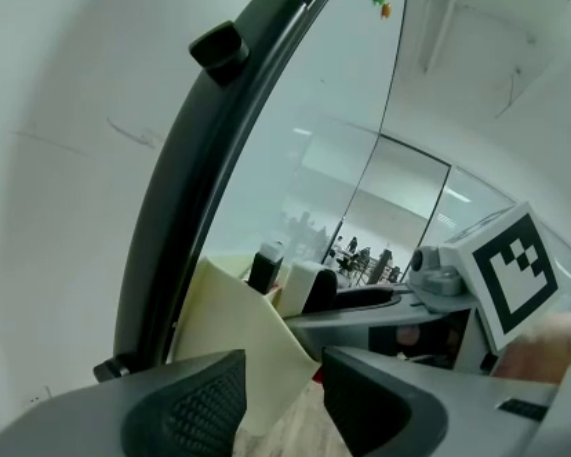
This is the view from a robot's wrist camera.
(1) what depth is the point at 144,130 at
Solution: 15.0 in
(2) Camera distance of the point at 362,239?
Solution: 123.7 in
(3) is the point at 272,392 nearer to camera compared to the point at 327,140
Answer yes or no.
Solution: yes
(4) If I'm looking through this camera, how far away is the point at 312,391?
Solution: 49.2 in
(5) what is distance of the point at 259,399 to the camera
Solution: 4.3 in
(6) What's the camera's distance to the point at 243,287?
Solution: 4.8 in
